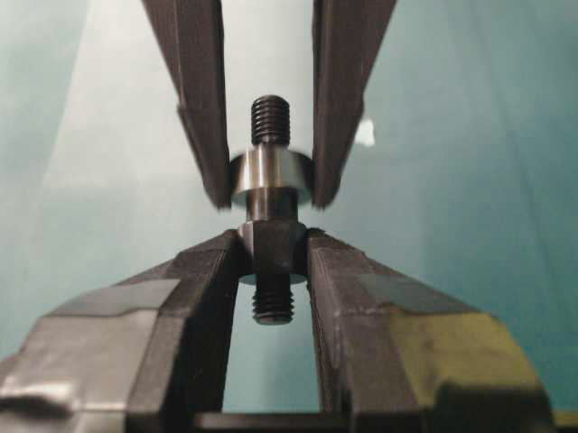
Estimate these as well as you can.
How far is it from the shaft located at (x=272, y=239) over to the washer located at (x=271, y=176), in millimeters?
Answer: 17 millimetres.
Say which is more distant from the camera: the washer located at (x=271, y=176) or the spot at pixel (x=137, y=241).
Answer: The spot at pixel (x=137, y=241).
farther from camera: the shaft located at (x=272, y=239) or the spot at pixel (x=541, y=111)?
Answer: The spot at pixel (x=541, y=111).
